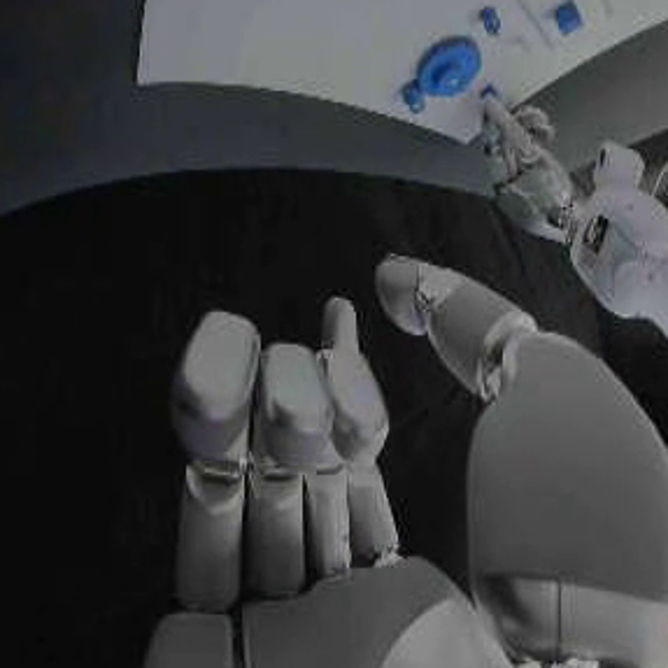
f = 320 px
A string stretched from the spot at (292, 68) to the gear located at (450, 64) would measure 13.3 cm.
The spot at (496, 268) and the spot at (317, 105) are 121.6 cm apart.
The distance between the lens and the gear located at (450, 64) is 22.9 cm.
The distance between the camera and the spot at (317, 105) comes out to 27.4 cm.
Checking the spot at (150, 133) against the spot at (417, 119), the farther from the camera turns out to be the spot at (417, 119).
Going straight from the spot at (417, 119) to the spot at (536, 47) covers 14.5 cm.
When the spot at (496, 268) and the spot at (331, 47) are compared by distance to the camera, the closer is the spot at (331, 47).
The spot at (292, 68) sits 22.1 cm from the camera.
